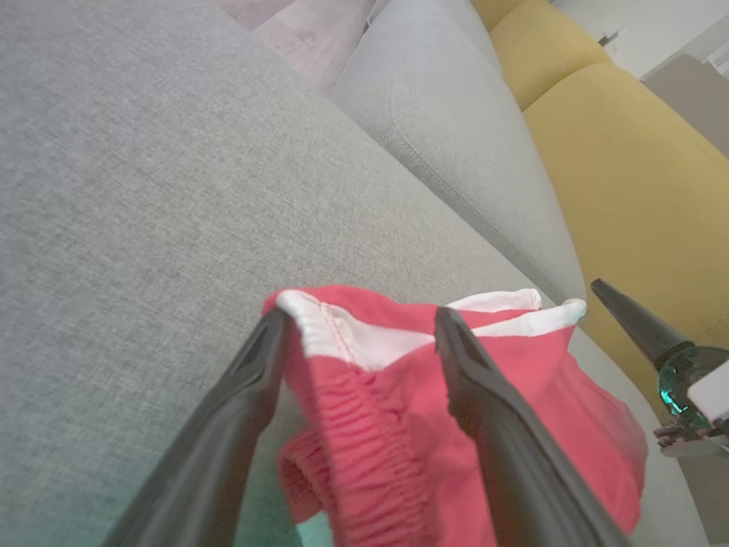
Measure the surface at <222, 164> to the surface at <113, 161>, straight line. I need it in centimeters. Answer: My estimate is 4.6 centimeters.
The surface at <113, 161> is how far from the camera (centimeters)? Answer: It's 13.6 centimeters away.
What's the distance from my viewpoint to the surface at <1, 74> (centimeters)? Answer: Close to 12.5 centimeters.
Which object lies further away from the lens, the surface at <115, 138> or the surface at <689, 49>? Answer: The more distant is the surface at <689, 49>.
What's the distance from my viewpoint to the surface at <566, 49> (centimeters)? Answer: Close to 146.4 centimeters.
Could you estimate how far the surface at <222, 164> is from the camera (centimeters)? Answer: It's 17.2 centimeters away.
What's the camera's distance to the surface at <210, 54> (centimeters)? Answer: Depth: 21.8 centimeters.
